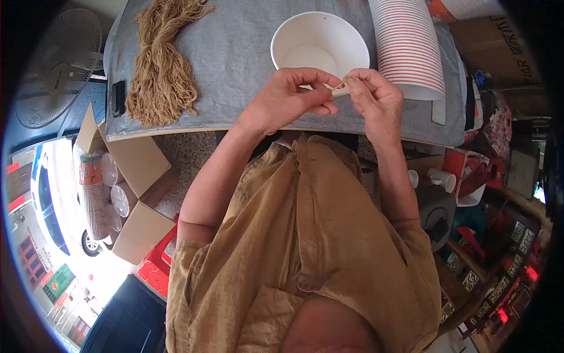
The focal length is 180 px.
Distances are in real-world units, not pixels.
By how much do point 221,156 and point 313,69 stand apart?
173 millimetres

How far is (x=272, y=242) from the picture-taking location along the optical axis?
201mm

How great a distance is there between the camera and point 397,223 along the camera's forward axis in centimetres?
30.0

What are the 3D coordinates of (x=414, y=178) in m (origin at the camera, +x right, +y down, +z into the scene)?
(0.538, 0.014, 0.592)

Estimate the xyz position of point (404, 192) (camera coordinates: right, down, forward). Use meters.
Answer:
(0.224, 0.032, 0.277)

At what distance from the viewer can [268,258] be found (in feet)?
0.612

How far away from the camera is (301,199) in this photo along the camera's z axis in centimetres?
24.8

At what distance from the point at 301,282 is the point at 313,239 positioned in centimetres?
5.1

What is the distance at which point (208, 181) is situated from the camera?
250 mm

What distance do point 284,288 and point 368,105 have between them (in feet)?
0.797

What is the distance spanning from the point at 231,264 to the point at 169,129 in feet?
1.251

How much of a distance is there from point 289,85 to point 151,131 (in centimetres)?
40.0

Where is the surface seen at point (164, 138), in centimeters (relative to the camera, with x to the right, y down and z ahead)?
(-78.2, -24.3, 100.5)

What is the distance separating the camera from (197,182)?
0.851 feet

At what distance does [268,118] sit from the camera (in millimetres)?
207

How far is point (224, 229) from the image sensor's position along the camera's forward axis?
195 millimetres

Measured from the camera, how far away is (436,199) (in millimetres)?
527
